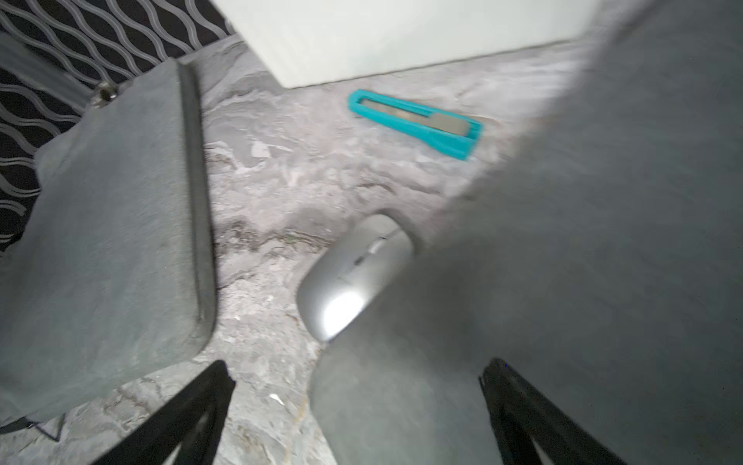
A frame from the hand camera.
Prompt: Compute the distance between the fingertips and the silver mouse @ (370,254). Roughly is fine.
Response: About 11 centimetres.

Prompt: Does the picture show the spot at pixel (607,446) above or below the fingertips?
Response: In the picture, the spot at pixel (607,446) is below the fingertips.

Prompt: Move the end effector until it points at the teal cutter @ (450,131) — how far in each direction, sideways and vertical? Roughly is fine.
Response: Jog 7 centimetres to the right and 6 centimetres up.

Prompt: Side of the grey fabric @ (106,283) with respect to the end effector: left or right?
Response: It's left for the grey fabric @ (106,283).

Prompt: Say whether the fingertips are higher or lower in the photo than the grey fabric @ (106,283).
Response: The fingertips are lower in the photo.

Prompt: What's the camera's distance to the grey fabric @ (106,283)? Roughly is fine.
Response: Roughly 29 centimetres from the viewpoint.

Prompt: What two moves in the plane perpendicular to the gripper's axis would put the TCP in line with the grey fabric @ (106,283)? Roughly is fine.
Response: To center the grey fabric @ (106,283) on the tool axis, the gripper moves 29 centimetres to the left and 9 centimetres down.

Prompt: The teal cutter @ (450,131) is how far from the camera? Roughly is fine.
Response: 22 centimetres from the camera.

